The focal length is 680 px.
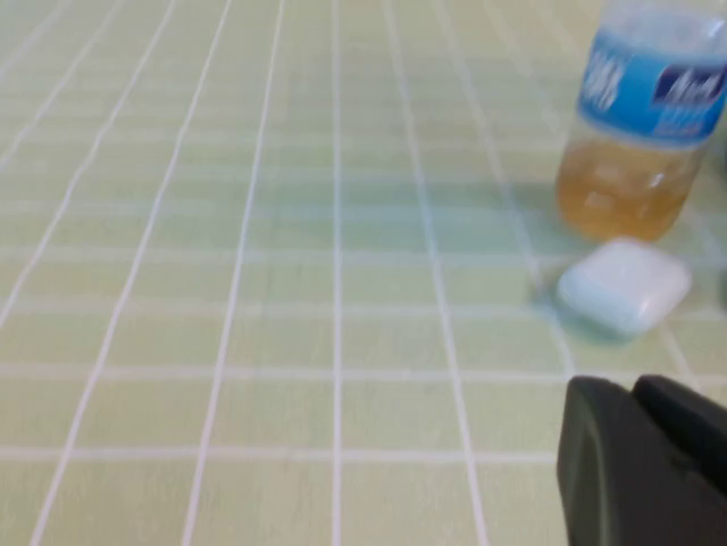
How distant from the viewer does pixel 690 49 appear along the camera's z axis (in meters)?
0.28

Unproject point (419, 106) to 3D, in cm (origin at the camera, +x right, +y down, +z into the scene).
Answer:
(4.1, -11.9, 46.5)

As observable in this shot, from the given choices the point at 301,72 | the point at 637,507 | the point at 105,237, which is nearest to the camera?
the point at 637,507

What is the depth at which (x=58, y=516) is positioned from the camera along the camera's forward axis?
23.0 cm

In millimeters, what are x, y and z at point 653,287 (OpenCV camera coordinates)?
(127, 2, 297)

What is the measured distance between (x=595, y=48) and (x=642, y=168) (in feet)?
0.19

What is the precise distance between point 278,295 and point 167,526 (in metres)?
0.12

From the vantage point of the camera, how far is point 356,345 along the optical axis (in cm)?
29.2

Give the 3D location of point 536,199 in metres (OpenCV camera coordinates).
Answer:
(0.098, -0.046, 0.381)

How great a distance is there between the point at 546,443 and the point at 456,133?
0.24m

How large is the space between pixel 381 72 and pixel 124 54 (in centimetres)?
19.4

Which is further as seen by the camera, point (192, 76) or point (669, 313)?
point (192, 76)

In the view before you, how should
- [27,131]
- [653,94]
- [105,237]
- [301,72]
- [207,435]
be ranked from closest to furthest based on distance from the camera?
[207,435] → [653,94] → [105,237] → [27,131] → [301,72]

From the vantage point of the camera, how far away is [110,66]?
50.1 centimetres

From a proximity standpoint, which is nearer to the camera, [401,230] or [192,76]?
[401,230]

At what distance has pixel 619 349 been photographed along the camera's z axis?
29.4 cm

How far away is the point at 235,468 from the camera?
9.65 inches

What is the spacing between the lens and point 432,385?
0.28m

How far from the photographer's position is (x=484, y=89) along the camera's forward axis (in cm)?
48.6

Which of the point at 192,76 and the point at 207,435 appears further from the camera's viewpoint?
the point at 192,76

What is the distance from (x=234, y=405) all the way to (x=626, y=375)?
0.16m

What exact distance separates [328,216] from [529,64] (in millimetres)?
249

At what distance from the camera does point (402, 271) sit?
1.084ft
